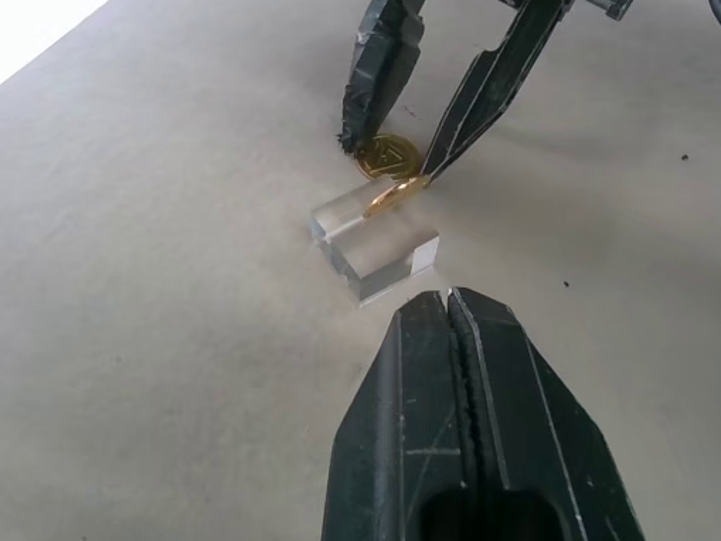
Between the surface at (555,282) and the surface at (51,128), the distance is 7 in.
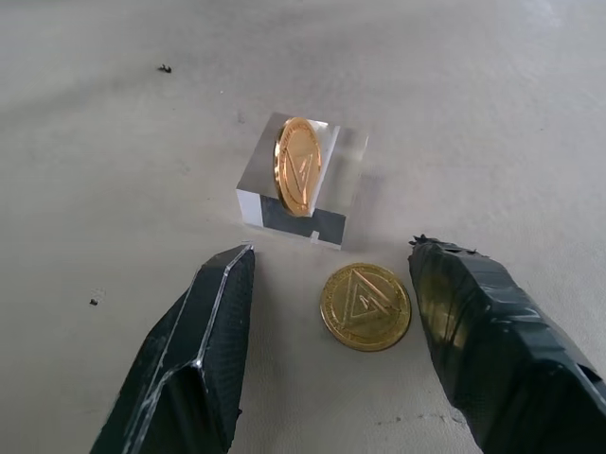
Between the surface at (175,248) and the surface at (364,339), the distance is 2 in.
